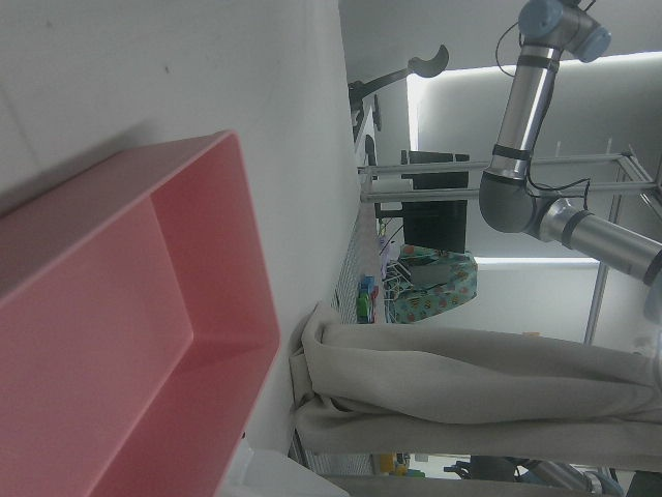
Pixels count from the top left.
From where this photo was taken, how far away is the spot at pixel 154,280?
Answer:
46.4 cm
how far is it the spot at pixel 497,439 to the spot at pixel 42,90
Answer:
80.7 cm
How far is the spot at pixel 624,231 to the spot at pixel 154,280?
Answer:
92.5 cm
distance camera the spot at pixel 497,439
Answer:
81.1 cm
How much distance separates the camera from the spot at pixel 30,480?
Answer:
32.0 cm
